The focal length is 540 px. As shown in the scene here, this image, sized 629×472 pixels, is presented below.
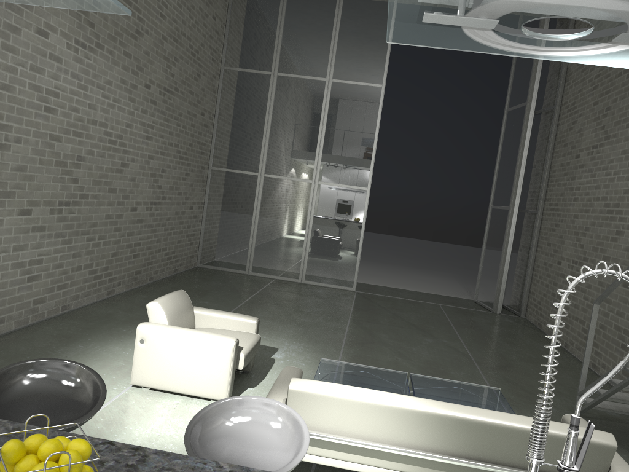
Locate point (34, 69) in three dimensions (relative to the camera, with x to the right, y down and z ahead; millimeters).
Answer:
(-2690, -1594, 5226)

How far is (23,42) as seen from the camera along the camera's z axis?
5018 millimetres

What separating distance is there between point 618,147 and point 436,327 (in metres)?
3.57

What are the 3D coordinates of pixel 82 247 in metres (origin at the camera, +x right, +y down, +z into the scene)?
(-2.80, 0.14, 6.56)

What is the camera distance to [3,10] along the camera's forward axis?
4.71 metres

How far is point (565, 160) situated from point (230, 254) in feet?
21.1

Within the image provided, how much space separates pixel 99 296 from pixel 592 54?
23.7 ft

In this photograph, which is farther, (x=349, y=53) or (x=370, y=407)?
(x=349, y=53)

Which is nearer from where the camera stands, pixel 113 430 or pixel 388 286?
pixel 113 430

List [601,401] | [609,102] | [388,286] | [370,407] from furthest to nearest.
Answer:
[388,286] → [609,102] → [601,401] → [370,407]

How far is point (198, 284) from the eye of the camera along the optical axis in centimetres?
918

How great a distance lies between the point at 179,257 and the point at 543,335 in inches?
254

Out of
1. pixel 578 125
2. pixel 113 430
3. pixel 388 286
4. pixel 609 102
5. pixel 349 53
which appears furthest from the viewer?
pixel 388 286

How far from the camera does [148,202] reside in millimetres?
8291

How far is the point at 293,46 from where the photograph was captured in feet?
34.6

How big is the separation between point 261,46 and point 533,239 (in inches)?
251

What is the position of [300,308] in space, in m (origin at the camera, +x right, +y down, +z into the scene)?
(-0.21, 1.12, 8.45)

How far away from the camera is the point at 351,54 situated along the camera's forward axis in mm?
10422

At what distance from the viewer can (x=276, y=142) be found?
421 inches

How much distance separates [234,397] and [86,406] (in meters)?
0.59

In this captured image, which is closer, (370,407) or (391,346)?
(370,407)

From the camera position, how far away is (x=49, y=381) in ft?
7.46

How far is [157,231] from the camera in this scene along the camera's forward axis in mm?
8783
